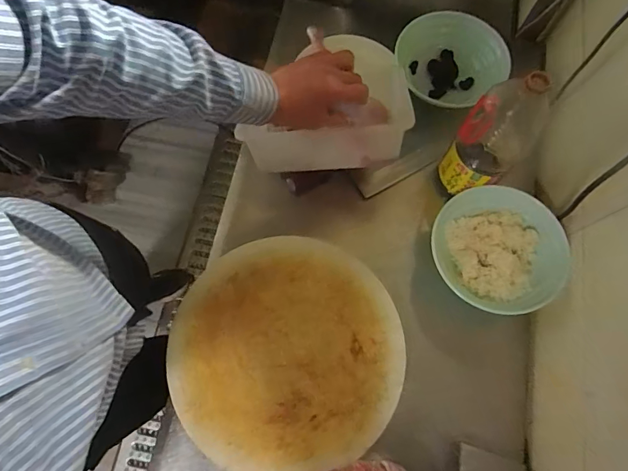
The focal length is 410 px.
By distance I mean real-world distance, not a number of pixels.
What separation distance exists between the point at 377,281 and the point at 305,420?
25.1cm

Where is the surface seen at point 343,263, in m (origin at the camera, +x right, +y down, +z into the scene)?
(0.052, 0.048, 0.715)

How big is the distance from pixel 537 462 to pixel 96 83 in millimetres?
781

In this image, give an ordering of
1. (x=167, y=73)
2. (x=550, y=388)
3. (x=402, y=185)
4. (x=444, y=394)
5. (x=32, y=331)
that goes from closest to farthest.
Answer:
(x=32, y=331)
(x=167, y=73)
(x=550, y=388)
(x=444, y=394)
(x=402, y=185)

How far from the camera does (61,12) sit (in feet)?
1.080

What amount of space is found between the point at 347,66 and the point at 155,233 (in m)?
1.238

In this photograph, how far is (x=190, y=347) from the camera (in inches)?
26.66

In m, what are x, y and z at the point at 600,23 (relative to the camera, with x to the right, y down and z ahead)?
(0.557, -0.413, 0.795)

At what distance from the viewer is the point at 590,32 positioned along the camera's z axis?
2.658ft

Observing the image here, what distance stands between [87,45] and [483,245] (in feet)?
2.095

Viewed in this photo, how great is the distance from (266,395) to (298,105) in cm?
44.4

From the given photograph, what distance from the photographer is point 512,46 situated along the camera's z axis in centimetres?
93.3

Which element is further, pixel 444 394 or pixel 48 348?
pixel 444 394

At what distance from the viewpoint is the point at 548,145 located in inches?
30.51

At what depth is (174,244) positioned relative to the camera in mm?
1547

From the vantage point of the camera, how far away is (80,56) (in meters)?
0.349

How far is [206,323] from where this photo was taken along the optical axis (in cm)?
68.9

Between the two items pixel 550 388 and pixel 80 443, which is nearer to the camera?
pixel 80 443

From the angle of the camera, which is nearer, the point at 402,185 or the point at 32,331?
the point at 32,331

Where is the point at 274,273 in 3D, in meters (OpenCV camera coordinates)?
(-0.069, 0.065, 0.705)

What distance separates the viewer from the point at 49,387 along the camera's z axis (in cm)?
33.4

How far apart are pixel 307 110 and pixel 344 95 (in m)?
0.052

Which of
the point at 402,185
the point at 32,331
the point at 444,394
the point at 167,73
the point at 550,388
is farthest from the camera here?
the point at 402,185
